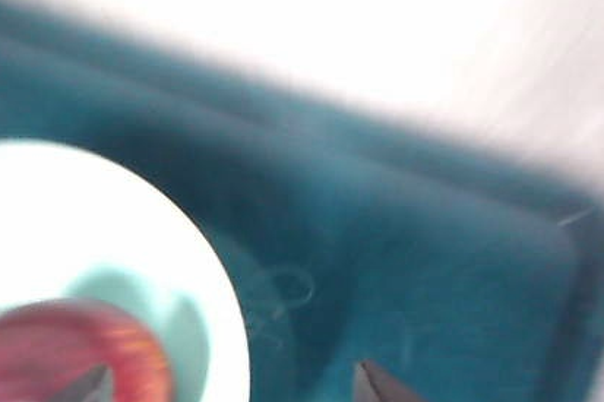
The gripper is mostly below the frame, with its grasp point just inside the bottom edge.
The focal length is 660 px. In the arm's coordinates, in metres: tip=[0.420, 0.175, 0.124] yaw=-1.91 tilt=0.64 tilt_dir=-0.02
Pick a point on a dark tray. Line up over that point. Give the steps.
Dark tray: pixel (449, 265)
Going straight down, the gripper lands at: (294, 384)
Error right in the picture ≈ 0.048 m
Error up in the picture ≈ 0.037 m
Picture right, in the arm's axes = (cos(yaw), sin(yaw)) = (cos(-1.91), sin(-1.91)) = (-0.333, -0.943)
Picture up, in the arm's axes = (-sin(yaw), cos(yaw)) = (0.943, -0.333)
Move = error right * picture right + error up * picture up = 0.048 * (-0.333, -0.943) + 0.037 * (0.943, -0.333) = (0.019, -0.058) m
Goal = tip + move = (0.420, 0.175) + (0.019, -0.058) = (0.439, 0.117) m
Length of the move = sqrt(0.019^2 + (-0.058)^2) = 0.061 m
Already lined up (within 0.02 m)? 0.061 >= 0.02, so no
